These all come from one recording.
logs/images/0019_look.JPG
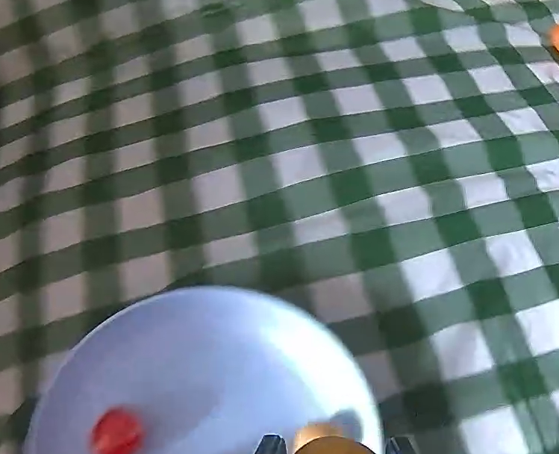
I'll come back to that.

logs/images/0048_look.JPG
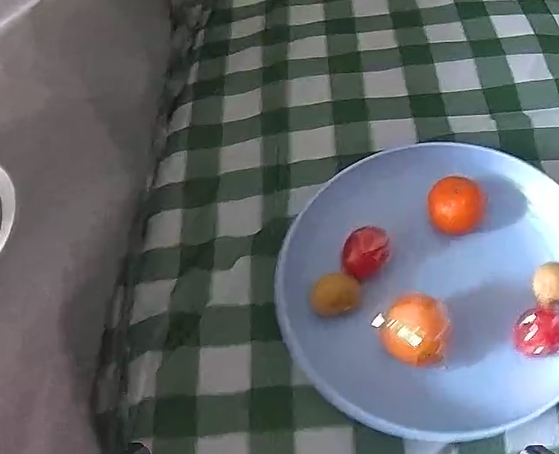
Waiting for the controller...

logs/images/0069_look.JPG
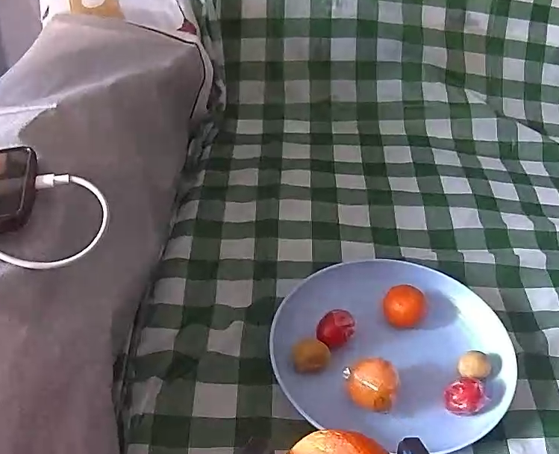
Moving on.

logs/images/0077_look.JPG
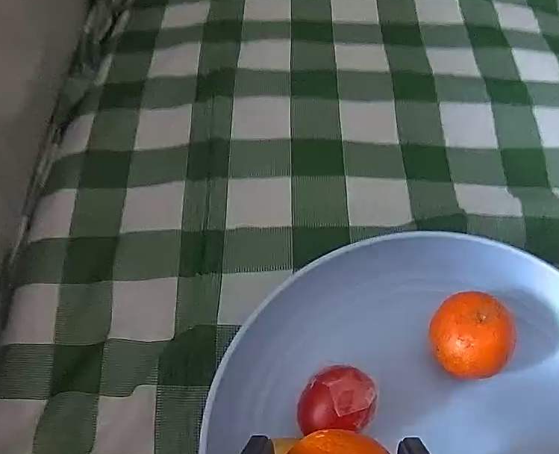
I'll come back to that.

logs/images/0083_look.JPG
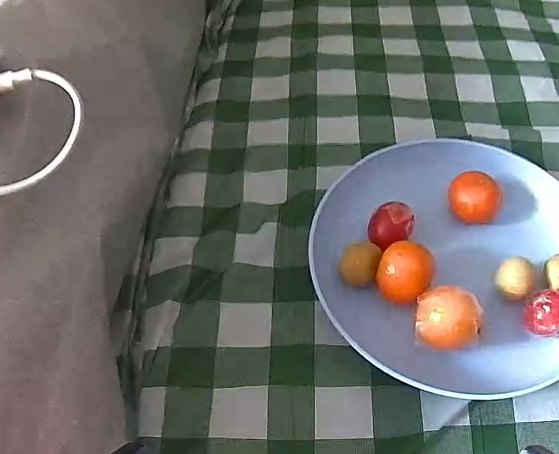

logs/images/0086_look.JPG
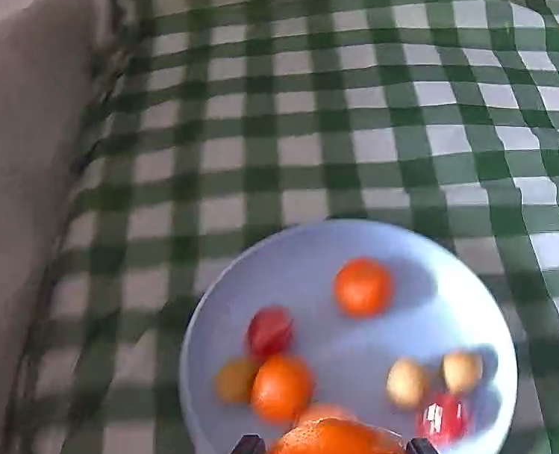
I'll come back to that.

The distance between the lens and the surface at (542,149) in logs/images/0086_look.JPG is 42.7 centimetres.
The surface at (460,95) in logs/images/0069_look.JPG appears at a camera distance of 70.5 centimetres.
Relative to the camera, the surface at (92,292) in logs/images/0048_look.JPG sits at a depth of 31.6 centimetres.
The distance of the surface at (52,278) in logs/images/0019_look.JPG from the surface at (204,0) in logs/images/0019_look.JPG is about 29.6 centimetres.
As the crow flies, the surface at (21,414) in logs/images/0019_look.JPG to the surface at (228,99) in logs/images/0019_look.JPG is 29.2 centimetres.
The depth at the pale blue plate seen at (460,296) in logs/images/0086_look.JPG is 33.7 centimetres.
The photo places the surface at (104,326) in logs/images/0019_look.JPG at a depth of 31.8 centimetres.
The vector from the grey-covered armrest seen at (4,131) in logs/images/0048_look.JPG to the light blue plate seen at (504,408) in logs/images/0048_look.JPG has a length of 32.3 centimetres.
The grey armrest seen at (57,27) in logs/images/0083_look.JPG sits 30.9 centimetres from the camera.
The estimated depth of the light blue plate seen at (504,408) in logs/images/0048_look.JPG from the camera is 26.7 centimetres.
